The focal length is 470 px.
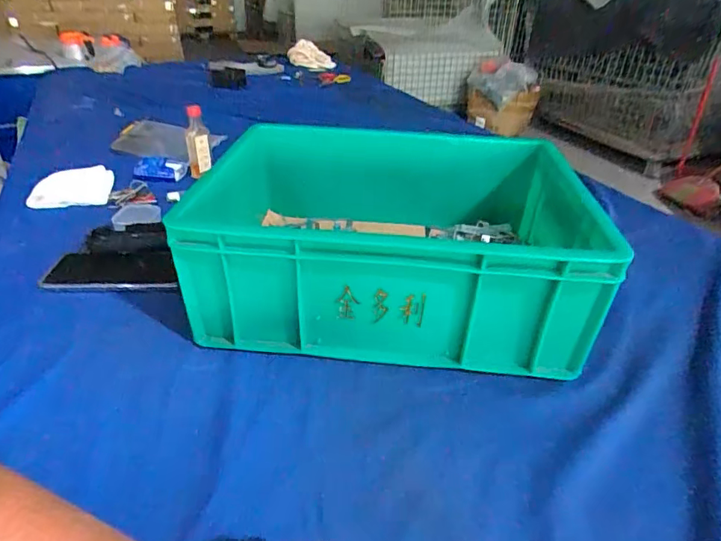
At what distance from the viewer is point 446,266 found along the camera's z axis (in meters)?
0.397

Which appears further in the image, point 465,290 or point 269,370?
point 269,370

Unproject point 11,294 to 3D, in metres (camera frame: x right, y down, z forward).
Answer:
(-0.383, 0.026, 0.513)

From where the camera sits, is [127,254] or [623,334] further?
[127,254]

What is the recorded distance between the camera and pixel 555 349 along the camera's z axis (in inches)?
17.70

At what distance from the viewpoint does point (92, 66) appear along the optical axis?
1.395 meters

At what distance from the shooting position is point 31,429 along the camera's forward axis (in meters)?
0.403

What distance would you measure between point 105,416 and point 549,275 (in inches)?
16.24

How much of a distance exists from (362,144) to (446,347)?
299 mm

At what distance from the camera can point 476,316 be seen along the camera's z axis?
0.432 meters

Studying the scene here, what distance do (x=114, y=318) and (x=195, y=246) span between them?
17.9 centimetres

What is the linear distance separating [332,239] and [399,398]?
0.164 metres

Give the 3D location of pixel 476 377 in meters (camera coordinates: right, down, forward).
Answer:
(0.113, 0.104, 0.458)

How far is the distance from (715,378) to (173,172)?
0.793m

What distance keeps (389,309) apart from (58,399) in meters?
0.315

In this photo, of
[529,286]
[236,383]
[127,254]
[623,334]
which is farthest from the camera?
[127,254]

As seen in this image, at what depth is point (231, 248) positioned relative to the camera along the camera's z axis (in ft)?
1.328

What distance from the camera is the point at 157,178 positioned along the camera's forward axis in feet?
2.590

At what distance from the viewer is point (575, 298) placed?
411mm

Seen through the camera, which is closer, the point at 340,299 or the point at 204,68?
the point at 340,299

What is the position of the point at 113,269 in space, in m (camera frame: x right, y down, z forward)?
(-0.300, -0.001, 0.568)

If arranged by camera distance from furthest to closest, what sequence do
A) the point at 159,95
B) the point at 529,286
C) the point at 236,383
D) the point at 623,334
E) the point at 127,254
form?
the point at 159,95 > the point at 127,254 > the point at 623,334 > the point at 236,383 > the point at 529,286

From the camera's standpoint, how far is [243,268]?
1.385ft
